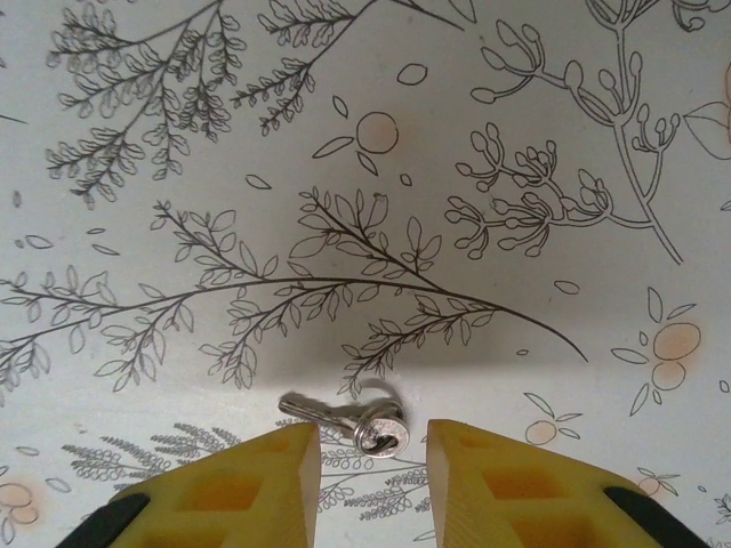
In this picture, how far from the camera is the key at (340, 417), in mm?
It's 115 millimetres away.
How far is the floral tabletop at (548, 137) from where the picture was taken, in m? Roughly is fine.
About 0.10 metres.
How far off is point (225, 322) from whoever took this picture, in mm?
106 millimetres.
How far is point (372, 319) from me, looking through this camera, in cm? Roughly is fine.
The camera is 11 centimetres from point (372, 319).
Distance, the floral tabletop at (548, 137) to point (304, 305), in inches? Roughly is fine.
The distance is about 3 inches.
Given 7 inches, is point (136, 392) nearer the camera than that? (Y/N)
Y
